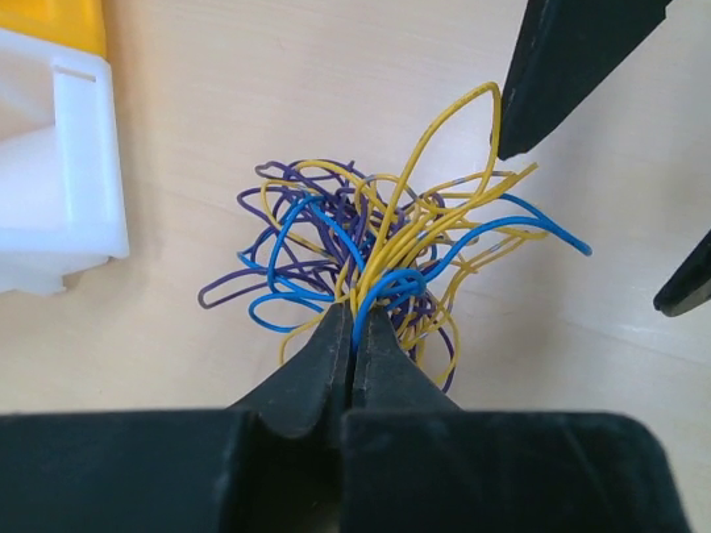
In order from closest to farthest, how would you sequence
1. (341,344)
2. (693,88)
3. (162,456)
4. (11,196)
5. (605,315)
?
(162,456) → (341,344) → (605,315) → (693,88) → (11,196)

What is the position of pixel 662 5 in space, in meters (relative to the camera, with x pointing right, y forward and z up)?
(0.084, 0.134, 0.071)

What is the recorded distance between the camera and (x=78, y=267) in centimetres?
28.6

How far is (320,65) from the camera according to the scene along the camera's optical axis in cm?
30.8

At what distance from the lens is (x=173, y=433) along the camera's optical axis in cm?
3.4

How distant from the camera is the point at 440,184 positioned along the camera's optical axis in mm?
274

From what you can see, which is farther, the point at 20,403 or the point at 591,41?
the point at 20,403

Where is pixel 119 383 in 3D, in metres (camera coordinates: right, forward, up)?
(-0.124, 0.276, -0.062)

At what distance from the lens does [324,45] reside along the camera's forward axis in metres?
0.311

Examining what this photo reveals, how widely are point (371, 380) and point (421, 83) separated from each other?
0.794ft

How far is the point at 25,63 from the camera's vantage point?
0.275 metres

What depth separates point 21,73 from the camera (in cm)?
28.0

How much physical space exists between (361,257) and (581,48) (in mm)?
82

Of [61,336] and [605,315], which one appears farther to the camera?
[61,336]

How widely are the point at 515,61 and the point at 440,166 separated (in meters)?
0.146

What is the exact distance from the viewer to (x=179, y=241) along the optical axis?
29.3 centimetres

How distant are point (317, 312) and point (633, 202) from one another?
0.564 ft
